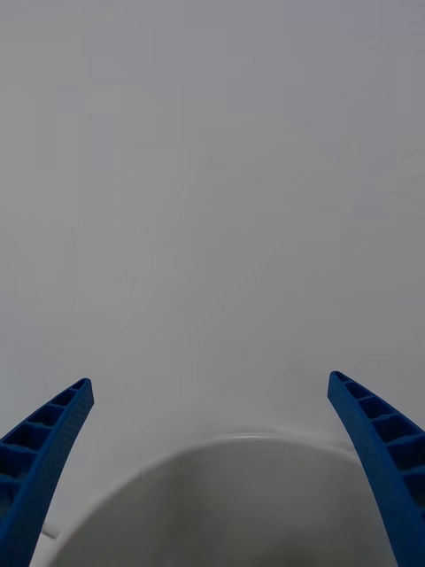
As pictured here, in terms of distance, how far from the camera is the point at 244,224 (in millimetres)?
218

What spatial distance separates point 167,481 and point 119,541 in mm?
41

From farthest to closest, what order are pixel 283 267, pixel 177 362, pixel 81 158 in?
pixel 81 158 > pixel 177 362 > pixel 283 267

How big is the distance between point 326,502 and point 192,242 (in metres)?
0.174

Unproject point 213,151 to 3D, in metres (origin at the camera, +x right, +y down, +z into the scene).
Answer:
(0.002, -0.085, 0.222)

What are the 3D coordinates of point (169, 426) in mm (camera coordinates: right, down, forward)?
(-30, 102, 248)

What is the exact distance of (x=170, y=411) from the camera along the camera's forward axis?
0.246 meters

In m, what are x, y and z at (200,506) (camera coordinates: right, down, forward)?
(-0.007, 0.140, 0.217)

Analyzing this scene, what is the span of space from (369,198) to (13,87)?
297 mm

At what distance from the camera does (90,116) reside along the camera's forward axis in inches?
10.20

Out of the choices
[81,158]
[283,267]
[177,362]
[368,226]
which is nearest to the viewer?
[368,226]

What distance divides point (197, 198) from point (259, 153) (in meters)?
0.049

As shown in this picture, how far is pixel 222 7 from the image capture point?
0.695ft

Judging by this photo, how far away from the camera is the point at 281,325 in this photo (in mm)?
212

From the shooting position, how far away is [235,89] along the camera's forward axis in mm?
212

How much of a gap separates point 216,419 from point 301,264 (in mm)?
116

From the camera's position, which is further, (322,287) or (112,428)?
(112,428)

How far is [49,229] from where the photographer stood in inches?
11.40

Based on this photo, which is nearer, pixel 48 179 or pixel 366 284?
pixel 366 284

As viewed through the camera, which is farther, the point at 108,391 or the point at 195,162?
the point at 108,391

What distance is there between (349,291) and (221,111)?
0.443 feet

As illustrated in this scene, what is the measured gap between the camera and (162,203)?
0.792 feet

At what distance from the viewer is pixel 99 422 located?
27.9cm
